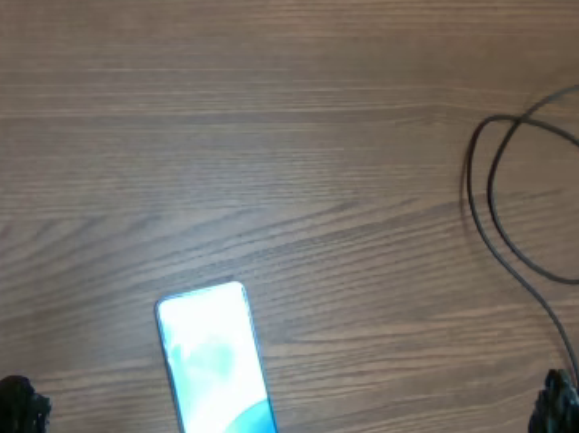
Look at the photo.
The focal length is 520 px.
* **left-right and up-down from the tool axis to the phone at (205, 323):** 7 cm left, 19 cm down
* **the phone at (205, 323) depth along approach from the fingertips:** 28 cm
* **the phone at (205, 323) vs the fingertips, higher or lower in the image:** higher
